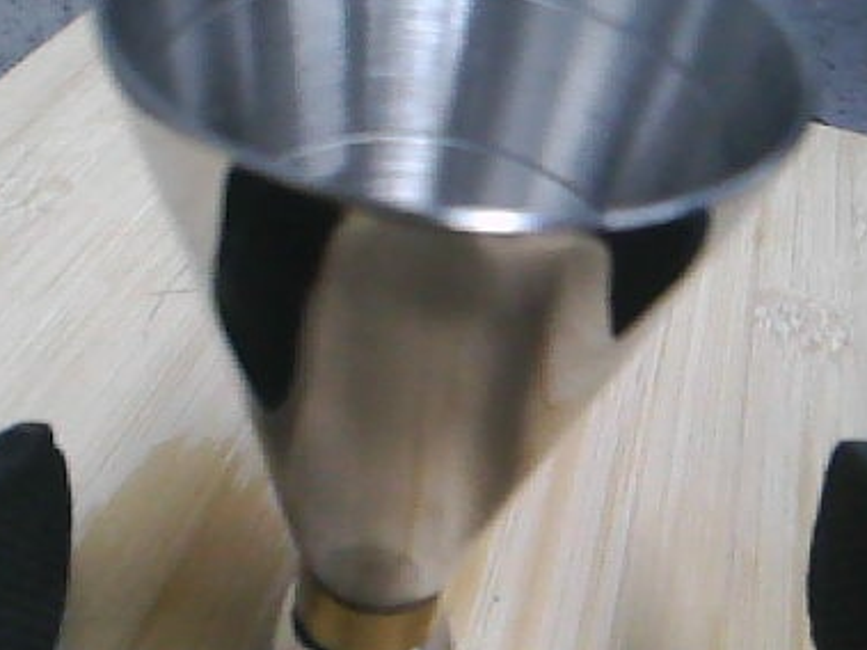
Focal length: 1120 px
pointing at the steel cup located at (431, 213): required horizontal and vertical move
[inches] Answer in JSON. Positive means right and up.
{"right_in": -0.1, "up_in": 2.0}
